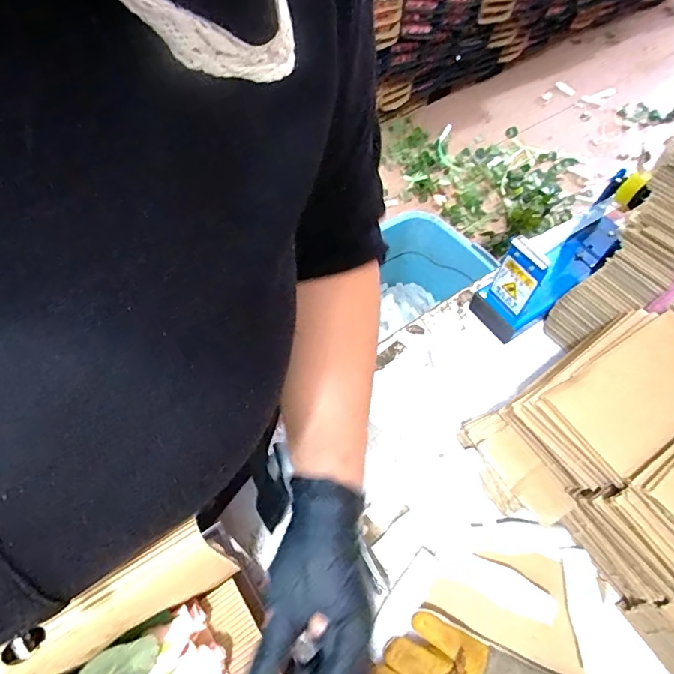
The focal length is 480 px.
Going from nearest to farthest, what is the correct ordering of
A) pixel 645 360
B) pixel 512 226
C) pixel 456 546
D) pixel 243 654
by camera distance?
1. pixel 243 654
2. pixel 645 360
3. pixel 456 546
4. pixel 512 226

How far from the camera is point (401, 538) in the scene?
41.8 cm

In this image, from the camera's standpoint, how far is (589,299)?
1.490 feet

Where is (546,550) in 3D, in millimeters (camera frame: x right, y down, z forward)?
(181, 185, 412)

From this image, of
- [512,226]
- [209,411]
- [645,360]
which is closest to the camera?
[209,411]

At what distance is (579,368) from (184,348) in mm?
326

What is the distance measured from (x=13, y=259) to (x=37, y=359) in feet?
0.09

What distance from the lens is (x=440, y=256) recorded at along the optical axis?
1383 mm

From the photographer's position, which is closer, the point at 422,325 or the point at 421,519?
the point at 421,519

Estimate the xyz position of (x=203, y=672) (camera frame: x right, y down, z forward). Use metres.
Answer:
(-0.083, 0.210, 0.296)

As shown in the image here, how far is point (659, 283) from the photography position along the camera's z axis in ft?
1.26

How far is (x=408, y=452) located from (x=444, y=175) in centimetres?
191.3

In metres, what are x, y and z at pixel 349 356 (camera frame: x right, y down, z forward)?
(0.009, 0.013, 0.323)

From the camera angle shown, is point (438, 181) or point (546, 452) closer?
point (546, 452)

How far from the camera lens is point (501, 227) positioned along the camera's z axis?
1932mm

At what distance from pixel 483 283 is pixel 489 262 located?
71.3 cm

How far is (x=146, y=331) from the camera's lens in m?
0.15

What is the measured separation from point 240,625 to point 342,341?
8.31 inches

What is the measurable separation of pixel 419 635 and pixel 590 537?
0.515 feet

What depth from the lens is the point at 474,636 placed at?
0.37m

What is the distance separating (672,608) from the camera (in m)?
0.34

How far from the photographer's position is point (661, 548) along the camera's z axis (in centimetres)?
30.7
